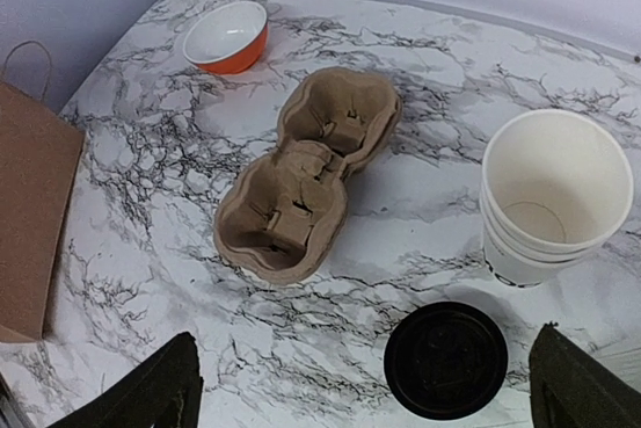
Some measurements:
1. If you average the pixel positions of the black lid and the white paper cup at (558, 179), is the result to the right or left of the white paper cup?
left
2. To push the black lid off the nearer of the photo's left and right edges, which side of it do I poke, right or left?
left
3. Does the white paper cup sit sideways between the brown two-cup cardboard carrier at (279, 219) and the image's right edge?
yes
4. In a coordinate system for this image where y increases upward, would the brown two-cup cardboard carrier get a higher y value than the black lid?
yes
